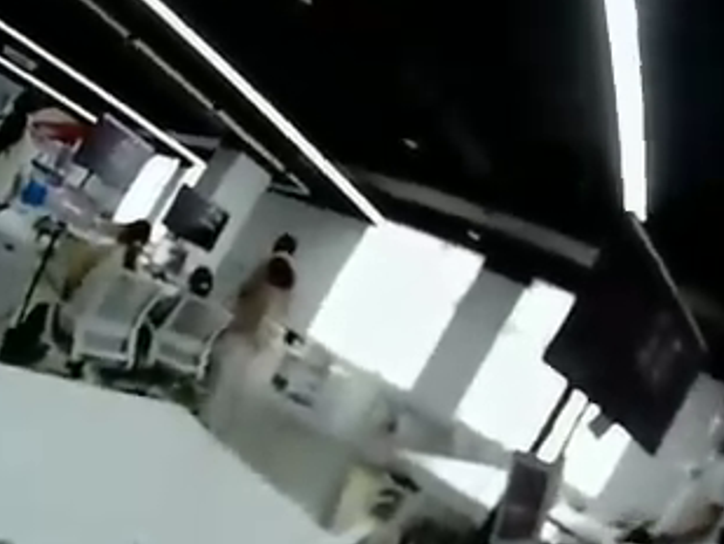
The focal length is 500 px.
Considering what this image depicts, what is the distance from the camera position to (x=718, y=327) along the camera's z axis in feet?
9.997

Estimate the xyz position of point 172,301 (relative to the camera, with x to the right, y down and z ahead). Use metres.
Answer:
(-1.241, 0.115, 3.083)

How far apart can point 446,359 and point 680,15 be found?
3.933 meters

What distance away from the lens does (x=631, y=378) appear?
0.944 meters

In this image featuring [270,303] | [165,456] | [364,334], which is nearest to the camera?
[165,456]

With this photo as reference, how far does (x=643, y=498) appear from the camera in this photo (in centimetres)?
334.0

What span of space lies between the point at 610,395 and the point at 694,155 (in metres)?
2.081

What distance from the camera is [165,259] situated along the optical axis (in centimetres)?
364.9

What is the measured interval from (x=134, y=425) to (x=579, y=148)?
118.91 inches

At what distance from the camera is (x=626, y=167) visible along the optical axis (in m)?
2.123

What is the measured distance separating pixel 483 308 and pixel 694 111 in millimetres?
3261

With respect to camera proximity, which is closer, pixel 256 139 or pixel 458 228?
pixel 458 228

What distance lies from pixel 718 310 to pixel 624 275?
10.198 ft

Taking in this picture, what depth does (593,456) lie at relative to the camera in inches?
146.31

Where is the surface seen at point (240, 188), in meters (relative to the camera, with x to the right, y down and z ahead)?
(-1.589, -1.119, 6.243)

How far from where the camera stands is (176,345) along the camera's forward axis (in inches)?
123.70

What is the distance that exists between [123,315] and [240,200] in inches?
151.28

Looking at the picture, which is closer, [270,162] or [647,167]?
[647,167]

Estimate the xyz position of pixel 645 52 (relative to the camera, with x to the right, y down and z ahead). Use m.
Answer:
(0.958, -0.910, 1.543)

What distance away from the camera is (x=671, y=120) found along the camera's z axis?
218.2 cm

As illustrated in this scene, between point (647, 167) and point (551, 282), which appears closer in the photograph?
point (647, 167)

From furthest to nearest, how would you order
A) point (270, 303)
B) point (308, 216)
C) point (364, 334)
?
point (308, 216)
point (364, 334)
point (270, 303)

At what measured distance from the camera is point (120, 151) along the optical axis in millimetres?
3024
